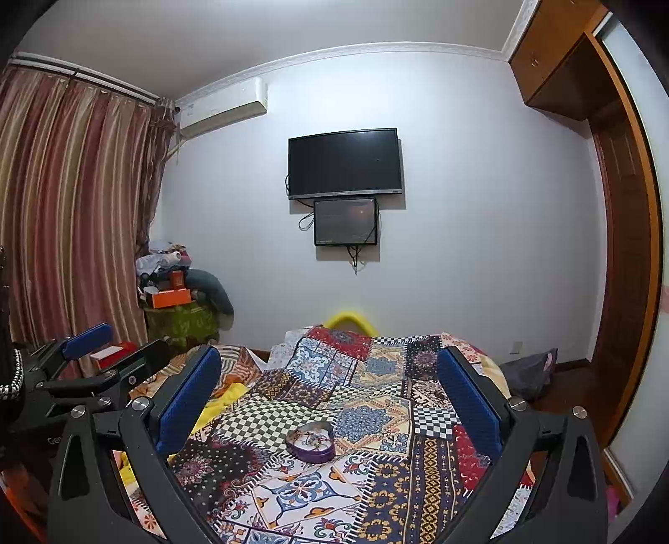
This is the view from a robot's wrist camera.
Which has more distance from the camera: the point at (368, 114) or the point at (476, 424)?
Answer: the point at (368, 114)
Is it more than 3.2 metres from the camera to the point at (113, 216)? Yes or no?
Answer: no
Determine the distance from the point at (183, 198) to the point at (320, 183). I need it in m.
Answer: ~1.27 metres
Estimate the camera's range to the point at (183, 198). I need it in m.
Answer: ~1.94 metres
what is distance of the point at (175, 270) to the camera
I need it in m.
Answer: ~1.56 metres
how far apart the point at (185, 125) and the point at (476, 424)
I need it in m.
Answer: ~2.50 metres
